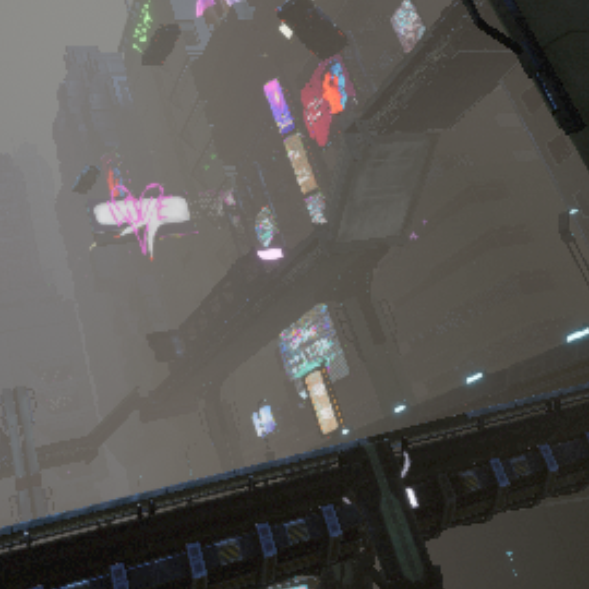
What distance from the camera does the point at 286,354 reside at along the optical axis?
65.1m

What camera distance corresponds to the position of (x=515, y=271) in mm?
43721

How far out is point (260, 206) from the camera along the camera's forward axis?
225 ft

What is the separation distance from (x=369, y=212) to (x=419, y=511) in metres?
25.7

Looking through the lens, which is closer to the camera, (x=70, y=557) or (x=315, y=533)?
(x=70, y=557)

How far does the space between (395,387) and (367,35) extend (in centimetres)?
2451

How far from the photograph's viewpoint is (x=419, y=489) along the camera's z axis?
47.8ft

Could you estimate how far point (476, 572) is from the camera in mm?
32424

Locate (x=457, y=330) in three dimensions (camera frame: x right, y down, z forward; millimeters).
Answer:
(9496, 1936, 46522)

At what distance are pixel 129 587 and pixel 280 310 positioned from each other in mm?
37078

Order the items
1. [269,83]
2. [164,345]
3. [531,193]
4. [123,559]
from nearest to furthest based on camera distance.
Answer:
[123,559]
[531,193]
[164,345]
[269,83]

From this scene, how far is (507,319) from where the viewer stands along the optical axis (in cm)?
4296

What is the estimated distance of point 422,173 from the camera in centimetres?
3879

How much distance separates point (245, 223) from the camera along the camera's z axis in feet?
216

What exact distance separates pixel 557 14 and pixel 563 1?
0.87 ft

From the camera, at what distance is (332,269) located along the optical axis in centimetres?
4281

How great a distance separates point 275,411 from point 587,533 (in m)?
53.3

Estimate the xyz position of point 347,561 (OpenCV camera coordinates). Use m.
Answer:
(0.86, 5.18, 14.75)

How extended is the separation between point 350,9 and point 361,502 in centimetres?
4283

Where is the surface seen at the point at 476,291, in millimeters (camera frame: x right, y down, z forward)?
(10541, -503, 45764)

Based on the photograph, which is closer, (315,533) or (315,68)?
(315,533)

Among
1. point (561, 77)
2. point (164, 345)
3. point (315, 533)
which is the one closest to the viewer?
point (561, 77)

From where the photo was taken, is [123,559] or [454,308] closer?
[123,559]
